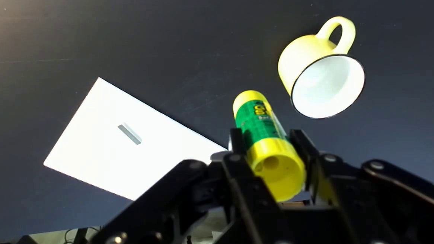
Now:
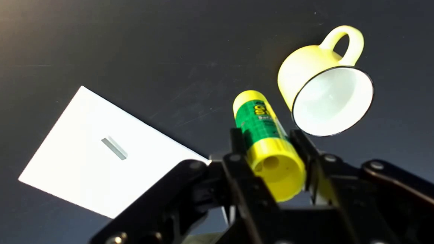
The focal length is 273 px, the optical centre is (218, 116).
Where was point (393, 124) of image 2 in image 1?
[387, 106]
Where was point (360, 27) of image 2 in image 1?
[354, 17]
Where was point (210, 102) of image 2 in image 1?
[216, 90]
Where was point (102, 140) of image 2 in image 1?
[118, 126]
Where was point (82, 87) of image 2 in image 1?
[99, 79]
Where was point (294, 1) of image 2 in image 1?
out of view
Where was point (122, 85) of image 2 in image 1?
[135, 76]
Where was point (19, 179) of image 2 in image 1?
[44, 163]
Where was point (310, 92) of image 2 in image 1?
[308, 78]
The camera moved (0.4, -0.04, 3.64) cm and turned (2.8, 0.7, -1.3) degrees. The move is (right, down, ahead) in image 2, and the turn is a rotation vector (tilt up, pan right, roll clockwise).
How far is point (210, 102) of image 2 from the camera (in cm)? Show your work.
Match in image 1: (216, 90)
Lens distortion: small
Corrected for the turn = (216, 90) rotated by (-2.8, -0.7, 1.3) degrees = (213, 103)
Disparity in x = 213 - 210 = 3 px, too small to triangulate
Depth ≈ 40.4 cm
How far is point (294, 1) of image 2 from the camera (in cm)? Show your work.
Match in image 1: out of view, so can't triangulate
Depth ≈ 33.4 cm
